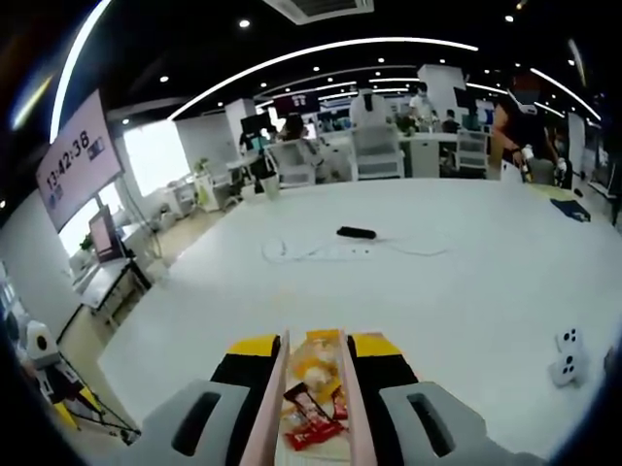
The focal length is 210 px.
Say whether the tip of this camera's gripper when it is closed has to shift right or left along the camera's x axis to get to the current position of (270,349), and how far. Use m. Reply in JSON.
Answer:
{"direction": "left", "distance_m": 0.031}

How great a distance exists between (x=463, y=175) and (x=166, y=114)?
20.641 feet

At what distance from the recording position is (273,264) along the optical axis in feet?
1.81

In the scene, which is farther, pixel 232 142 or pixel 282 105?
pixel 232 142

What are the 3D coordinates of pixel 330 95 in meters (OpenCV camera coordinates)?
(0.498, -4.382, 5.070)

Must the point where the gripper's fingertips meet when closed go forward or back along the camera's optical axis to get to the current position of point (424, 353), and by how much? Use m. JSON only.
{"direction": "forward", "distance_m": 0.129}

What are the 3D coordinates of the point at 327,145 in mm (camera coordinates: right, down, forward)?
(161, -1221, 2421)

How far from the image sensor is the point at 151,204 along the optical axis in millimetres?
3570

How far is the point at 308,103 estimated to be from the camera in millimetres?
2330

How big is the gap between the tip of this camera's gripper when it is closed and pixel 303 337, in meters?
0.25

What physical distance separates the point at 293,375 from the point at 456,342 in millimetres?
272

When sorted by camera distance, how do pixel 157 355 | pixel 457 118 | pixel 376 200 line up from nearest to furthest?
pixel 157 355
pixel 376 200
pixel 457 118

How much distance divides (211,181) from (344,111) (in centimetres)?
427.2

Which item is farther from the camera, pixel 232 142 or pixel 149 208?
pixel 232 142

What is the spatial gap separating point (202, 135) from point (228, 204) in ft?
9.46

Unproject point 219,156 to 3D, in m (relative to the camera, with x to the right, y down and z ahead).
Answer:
(-2.786, -2.467, 5.215)

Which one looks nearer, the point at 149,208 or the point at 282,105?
the point at 282,105

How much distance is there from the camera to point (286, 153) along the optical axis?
6.510 ft

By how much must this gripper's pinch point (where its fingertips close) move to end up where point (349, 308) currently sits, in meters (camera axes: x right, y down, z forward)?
(0.056, 0.074, 0.251)

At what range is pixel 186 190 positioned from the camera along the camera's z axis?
377.1cm

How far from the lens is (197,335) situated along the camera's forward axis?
0.38 metres

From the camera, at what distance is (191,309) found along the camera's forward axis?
1.486ft

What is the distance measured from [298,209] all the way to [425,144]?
2249mm

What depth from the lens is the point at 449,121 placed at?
2920 millimetres

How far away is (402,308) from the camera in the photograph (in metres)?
0.34

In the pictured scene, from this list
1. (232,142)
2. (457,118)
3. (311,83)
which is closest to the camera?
(457,118)

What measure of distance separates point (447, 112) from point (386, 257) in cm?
452.2
